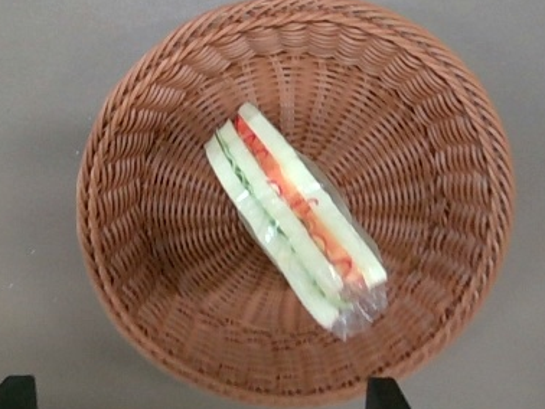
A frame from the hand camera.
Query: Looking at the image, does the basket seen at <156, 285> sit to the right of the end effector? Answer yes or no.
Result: No.
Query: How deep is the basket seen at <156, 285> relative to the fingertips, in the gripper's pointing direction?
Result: 0.257 m.
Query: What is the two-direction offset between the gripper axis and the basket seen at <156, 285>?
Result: Left 0.056 m, down 0.051 m.
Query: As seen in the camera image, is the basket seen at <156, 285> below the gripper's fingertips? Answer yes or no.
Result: No.
